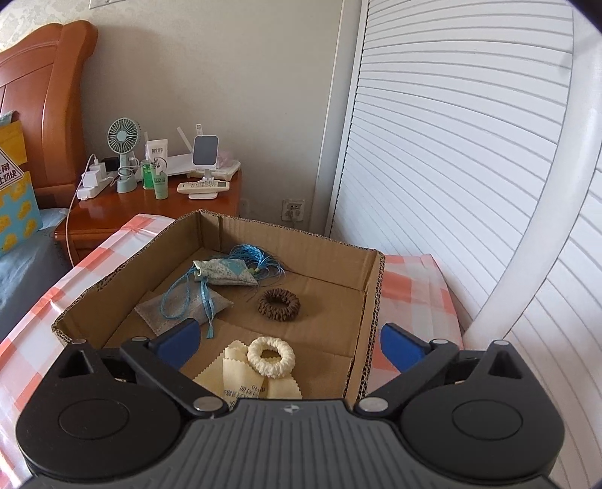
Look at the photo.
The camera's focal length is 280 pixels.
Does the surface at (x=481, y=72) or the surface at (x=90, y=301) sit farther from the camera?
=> the surface at (x=481, y=72)
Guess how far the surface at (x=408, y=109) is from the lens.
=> 0.487 m
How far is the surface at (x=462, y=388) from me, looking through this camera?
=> 0.056 m
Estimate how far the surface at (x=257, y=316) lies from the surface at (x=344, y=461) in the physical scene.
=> 0.265 m
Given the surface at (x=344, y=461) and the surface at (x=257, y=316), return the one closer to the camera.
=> the surface at (x=344, y=461)
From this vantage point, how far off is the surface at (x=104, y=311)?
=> 0.234 m
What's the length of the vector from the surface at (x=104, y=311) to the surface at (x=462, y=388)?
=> 0.292 m
